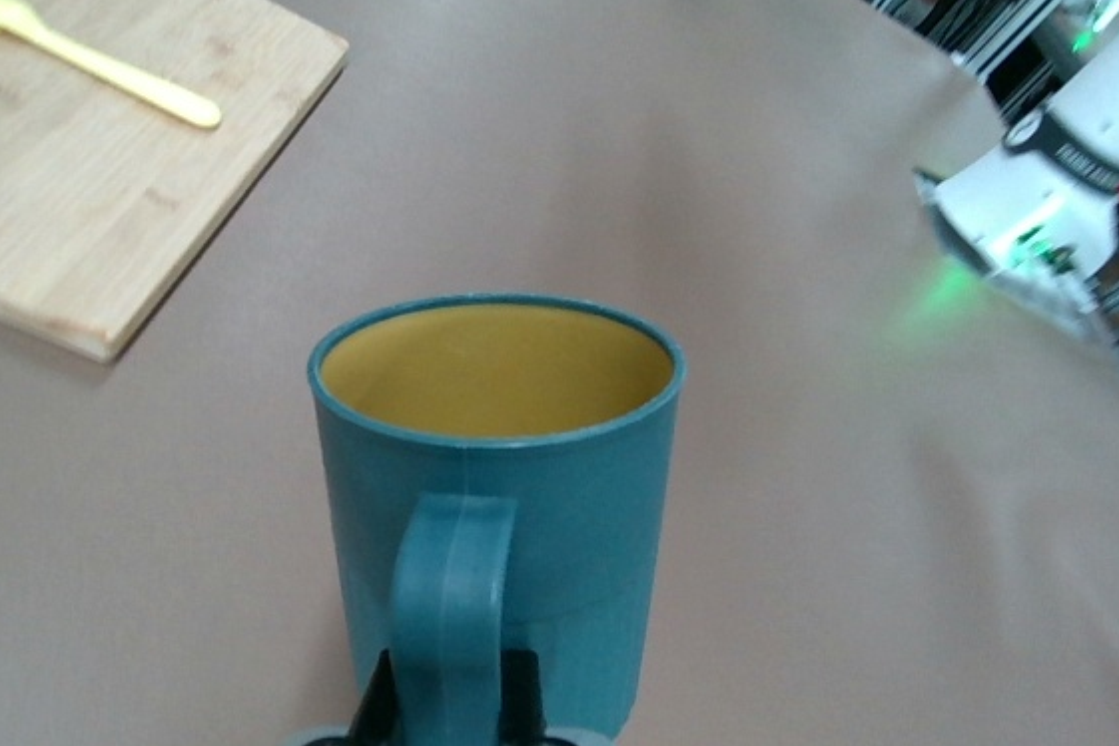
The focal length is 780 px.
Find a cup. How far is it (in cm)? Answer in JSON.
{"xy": [527, 549], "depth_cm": 13.9}
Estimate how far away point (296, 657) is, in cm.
31.8
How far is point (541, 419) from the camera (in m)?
0.207
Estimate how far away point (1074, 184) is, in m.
0.816
